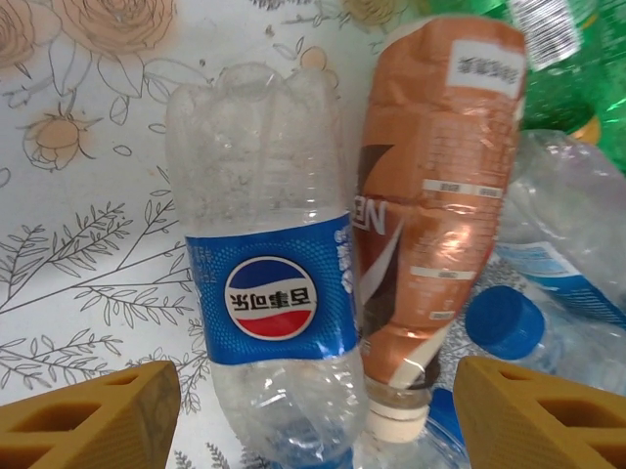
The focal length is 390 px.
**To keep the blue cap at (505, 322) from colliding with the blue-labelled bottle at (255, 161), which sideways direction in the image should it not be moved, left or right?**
Left.

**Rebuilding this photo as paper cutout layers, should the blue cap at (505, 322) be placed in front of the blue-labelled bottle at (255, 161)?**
No.

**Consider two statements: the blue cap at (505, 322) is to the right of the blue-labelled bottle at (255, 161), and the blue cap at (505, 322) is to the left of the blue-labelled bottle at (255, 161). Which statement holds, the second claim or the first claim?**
The first claim.

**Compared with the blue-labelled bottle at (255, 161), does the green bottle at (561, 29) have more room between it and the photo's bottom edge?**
Yes.

